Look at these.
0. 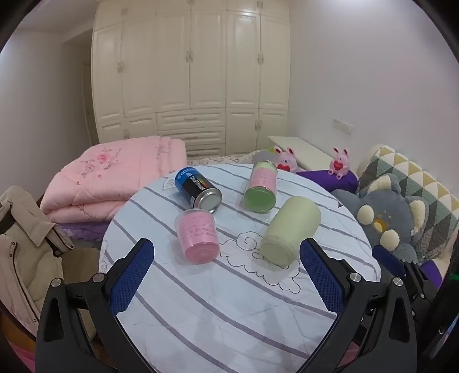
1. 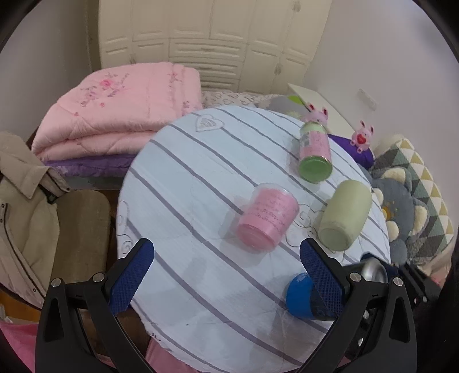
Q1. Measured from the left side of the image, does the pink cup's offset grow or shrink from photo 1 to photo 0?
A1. Shrink.

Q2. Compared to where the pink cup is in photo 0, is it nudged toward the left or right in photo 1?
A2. Right.

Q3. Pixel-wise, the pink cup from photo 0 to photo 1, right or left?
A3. Right.

